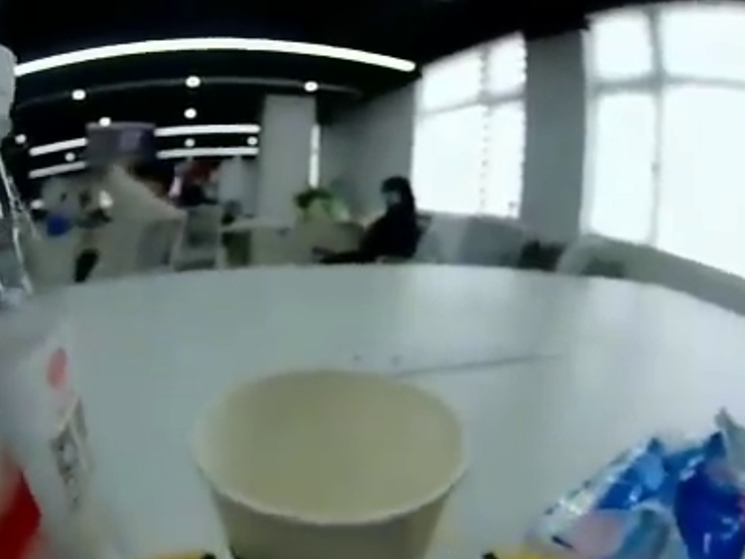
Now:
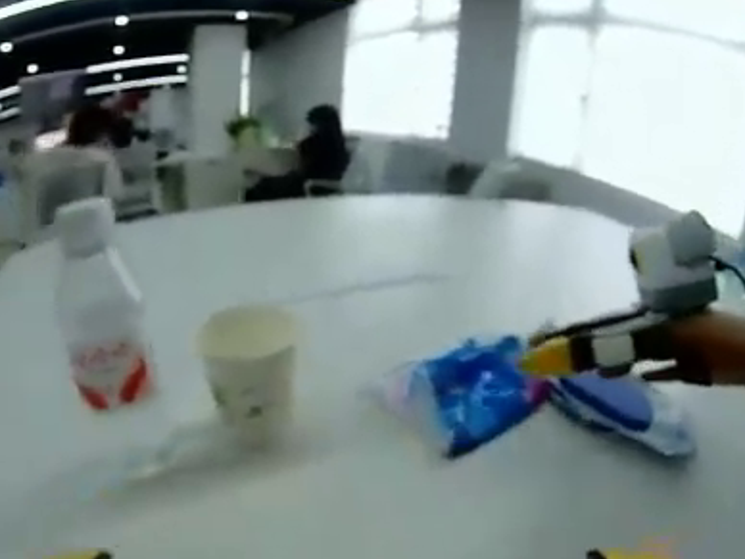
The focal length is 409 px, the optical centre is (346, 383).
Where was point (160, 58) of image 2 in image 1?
[231, 127]
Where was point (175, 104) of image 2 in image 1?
[245, 176]
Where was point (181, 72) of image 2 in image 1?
[251, 143]
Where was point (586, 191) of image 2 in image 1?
[664, 268]
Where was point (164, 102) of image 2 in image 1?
[233, 173]
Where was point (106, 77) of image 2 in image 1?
[178, 142]
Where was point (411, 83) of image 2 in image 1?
[481, 159]
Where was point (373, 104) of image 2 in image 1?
[442, 181]
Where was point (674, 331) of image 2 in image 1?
out of view
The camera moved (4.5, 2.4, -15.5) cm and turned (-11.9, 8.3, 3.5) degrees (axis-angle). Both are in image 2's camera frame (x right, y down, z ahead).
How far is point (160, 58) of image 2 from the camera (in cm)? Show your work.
Match in image 1: (231, 127)
Lens distortion: too large to triangulate
Estimated depth: about 388.4 cm
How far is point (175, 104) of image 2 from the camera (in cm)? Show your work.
Match in image 1: (245, 176)
Lens distortion: too large to triangulate
Estimated depth: about 429.3 cm
